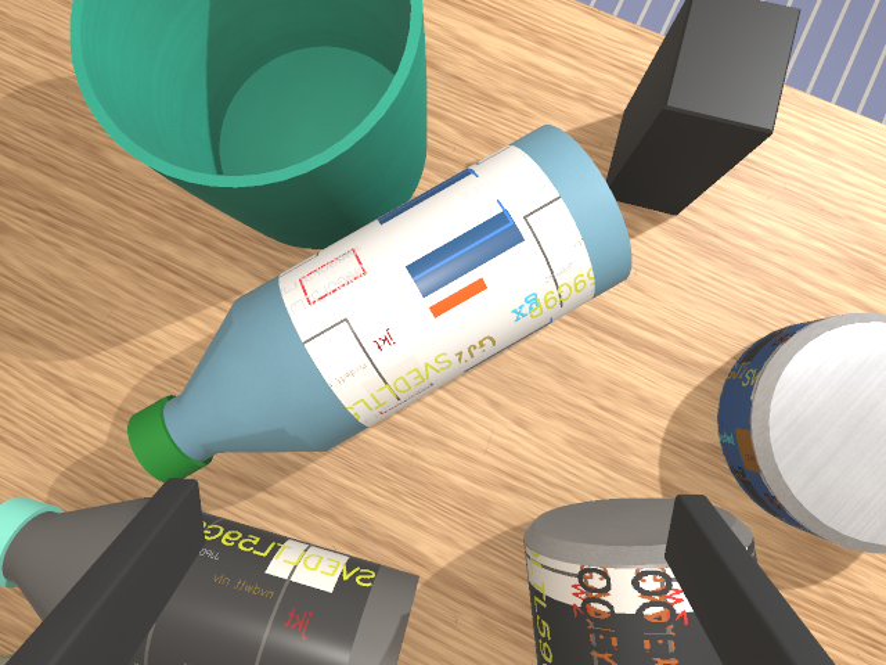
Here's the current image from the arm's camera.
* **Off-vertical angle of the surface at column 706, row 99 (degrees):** 90 deg
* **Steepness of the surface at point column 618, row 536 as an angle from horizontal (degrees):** 90 deg
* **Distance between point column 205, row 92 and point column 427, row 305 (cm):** 14.6 centimetres
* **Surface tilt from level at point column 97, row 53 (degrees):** 89 deg
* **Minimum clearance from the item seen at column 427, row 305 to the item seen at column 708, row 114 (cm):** 2.2 centimetres
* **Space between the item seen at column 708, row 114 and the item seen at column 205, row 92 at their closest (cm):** 7.5 centimetres
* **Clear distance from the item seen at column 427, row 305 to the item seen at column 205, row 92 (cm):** 0.7 centimetres
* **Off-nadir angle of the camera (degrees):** 7 deg
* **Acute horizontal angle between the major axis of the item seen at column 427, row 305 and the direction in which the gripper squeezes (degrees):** 31 deg
